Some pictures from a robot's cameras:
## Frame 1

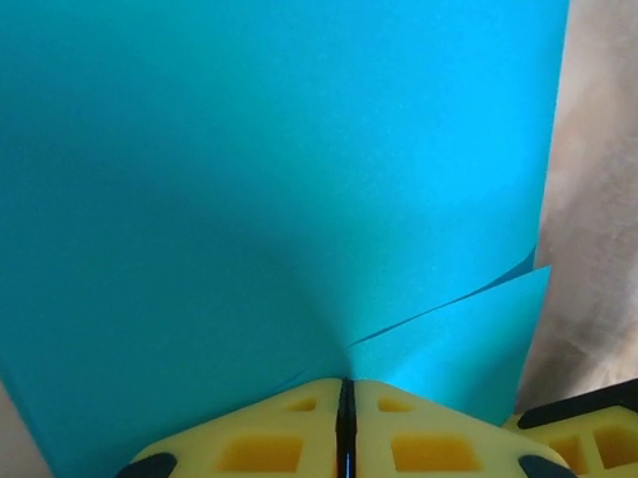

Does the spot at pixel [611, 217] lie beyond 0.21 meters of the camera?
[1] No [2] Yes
1
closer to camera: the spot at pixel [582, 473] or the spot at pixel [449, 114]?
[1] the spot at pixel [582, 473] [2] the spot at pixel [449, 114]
2
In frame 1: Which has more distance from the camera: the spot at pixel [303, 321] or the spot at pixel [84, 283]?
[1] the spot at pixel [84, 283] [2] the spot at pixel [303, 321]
2
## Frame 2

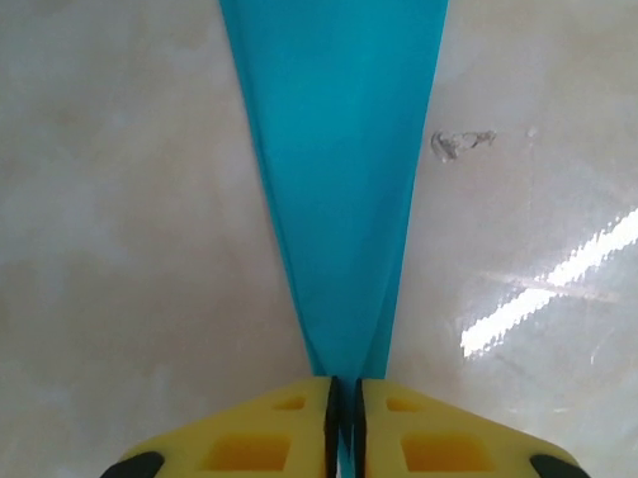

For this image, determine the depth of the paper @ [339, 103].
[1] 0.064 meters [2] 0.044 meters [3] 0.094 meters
3
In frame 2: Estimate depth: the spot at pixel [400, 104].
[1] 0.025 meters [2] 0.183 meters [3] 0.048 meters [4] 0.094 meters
4
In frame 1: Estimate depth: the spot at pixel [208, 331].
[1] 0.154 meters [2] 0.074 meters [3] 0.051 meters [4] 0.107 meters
2
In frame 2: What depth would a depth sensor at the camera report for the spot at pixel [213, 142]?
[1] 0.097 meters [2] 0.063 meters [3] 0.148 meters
1
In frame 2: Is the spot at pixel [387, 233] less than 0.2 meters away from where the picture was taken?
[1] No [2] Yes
2
